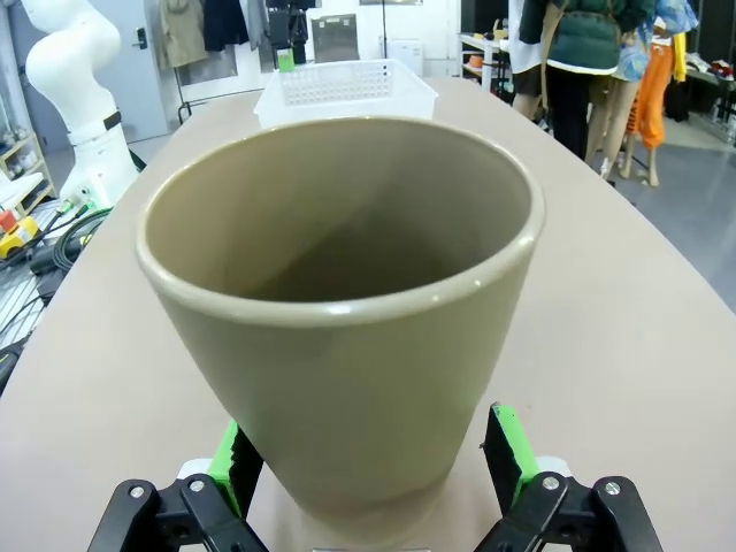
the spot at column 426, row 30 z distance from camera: 3.323 metres
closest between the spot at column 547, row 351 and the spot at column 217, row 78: The spot at column 547, row 351
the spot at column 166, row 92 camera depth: 3.238 metres
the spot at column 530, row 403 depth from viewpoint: 0.221 metres
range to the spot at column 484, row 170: 0.097 metres
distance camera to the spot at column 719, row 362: 0.223 metres
